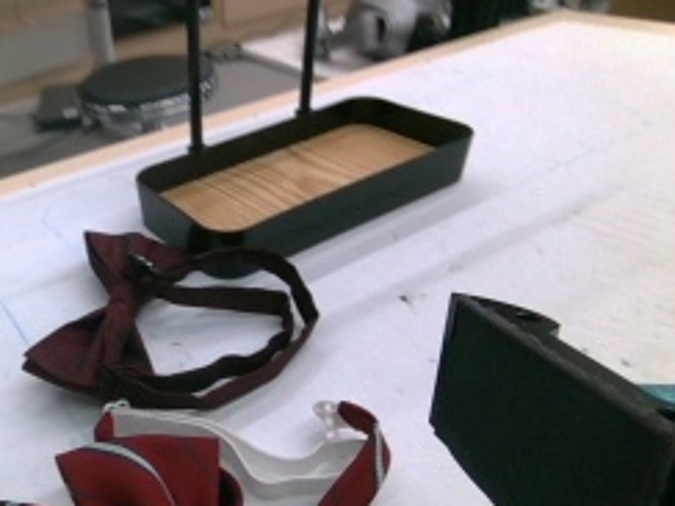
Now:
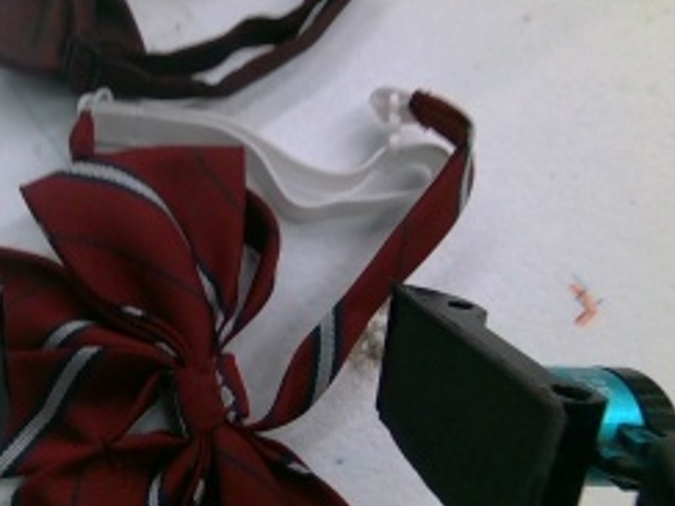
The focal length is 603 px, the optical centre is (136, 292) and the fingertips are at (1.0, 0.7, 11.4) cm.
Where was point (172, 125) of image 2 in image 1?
[170, 424]
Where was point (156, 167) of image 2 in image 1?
[153, 448]
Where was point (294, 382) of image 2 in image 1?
out of view
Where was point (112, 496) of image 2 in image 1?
out of view
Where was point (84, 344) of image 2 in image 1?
out of view
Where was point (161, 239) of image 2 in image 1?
[153, 496]
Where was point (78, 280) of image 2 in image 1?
out of view
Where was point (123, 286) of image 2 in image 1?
out of view
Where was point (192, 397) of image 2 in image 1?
out of view
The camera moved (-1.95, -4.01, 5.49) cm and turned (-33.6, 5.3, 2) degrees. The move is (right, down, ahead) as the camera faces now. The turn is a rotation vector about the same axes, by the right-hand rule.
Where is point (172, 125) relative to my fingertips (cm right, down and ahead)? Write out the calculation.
Match in image 1: (170, 424)
Lens distortion: small
Corrected for the turn = (170, 424) rotated by (33.6, -5.3, -2) degrees = (111, 57)
Shift in y = 57 - 125 = -68 px
Pixels from centre = 57 - 292 = -235 px
Depth = (focal length * move down - pixels from centre * move ahead) / shift = (603 * (-4.01) - (-235) * 5.49) / (-68) = (-2418.03 - (-1290.15)) / (-68) = -1127.88 / (-68) = 16.6 cm
Right of the camera = (x - centre x) * depth / focal length = (172 - 136) * 16.6 / 603 = 1.0 cm
Down from the camera = (y - centre y) * depth / focal length = (125 - 292) * 16.6 / 603 = -4.6 cm
From the fingertips = (right, down, depth) - fingertips = (1.0, -4.6, 16.6) - (1.0, 0.7, 11.4) = (0.0, -5.3, 5.2) cm
Between the fingers? no
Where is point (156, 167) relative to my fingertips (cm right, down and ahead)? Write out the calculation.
Match in image 1: (153, 448)
Lens distortion: small
Corrected for the turn = (153, 448) rotated by (33.6, -5.3, -2) degrees = (94, 83)
Shift in y = 83 - 167 = -84 px
Pixels from centre = 83 - 292 = -209 px
Depth = (focal length * move down - pixels from centre * move ahead) / shift = (603 * (-4.01) - (-209) * 5.49) / (-84) = (-2418.03 - (-1147.41)) / (-84) = -1270.62 / (-84) = 15.1 cm
Right of the camera = (x - centre x) * depth / focal length = (156 - 136) * 15.1 / 603 = 0.5 cm
Down from the camera = (y - centre y) * depth / focal length = (167 - 292) * 15.1 / 603 = -3.1 cm
From the fingertips = (right, down, depth) - fingertips = (0.5, -3.1, 15.1) - (1.0, 0.7, 11.4) = (-0.5, -3.8, 3.7) cm
Between the fingers? no
